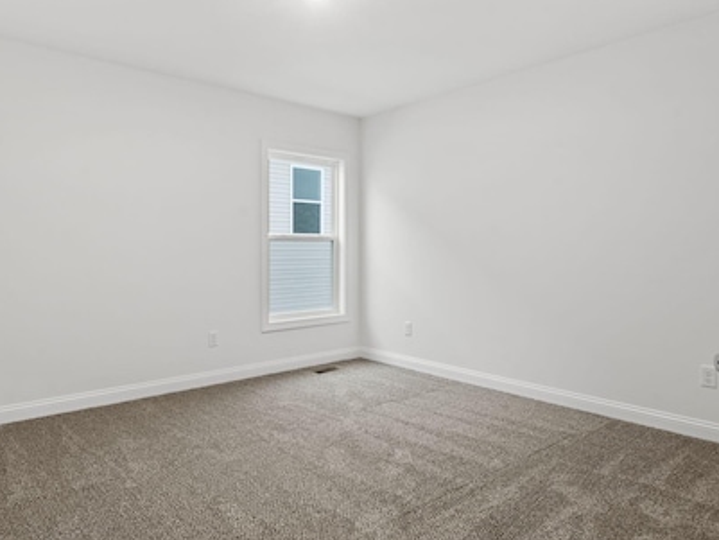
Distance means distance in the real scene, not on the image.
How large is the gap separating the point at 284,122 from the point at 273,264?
1288 mm

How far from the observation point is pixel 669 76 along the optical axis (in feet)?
10.5

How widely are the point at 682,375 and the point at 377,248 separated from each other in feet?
9.14

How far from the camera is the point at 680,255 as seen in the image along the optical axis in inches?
128

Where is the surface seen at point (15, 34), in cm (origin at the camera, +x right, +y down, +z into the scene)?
(-216, -148, 326)

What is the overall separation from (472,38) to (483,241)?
61.8 inches

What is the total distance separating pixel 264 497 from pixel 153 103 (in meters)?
3.00

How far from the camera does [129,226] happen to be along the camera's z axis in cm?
389

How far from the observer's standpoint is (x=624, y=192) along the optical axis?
11.4ft

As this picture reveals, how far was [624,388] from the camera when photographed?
351cm

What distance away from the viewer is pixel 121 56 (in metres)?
3.65

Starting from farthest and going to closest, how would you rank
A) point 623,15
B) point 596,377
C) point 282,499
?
point 596,377 > point 623,15 > point 282,499

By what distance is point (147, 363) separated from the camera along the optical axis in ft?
13.2

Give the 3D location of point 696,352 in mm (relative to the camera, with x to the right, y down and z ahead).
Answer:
(1974, 480, 3198)

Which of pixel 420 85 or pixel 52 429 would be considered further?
pixel 420 85

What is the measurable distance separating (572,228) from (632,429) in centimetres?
134

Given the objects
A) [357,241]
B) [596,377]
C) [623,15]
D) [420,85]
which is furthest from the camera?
[357,241]

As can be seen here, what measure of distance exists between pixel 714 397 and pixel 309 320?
10.3ft

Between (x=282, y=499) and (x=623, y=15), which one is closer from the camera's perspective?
(x=282, y=499)

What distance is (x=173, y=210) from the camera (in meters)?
4.12

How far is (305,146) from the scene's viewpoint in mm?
4932

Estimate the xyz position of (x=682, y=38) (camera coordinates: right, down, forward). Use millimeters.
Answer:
(1897, -1365, 3154)
